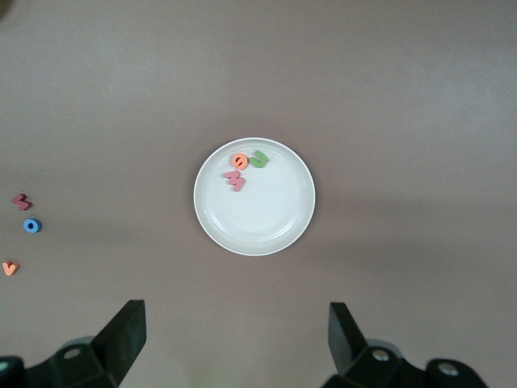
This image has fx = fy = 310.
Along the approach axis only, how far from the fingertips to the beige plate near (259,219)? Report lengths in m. 0.376 m
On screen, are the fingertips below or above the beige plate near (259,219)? below
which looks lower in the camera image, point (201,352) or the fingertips point (201,352)
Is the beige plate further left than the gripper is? no
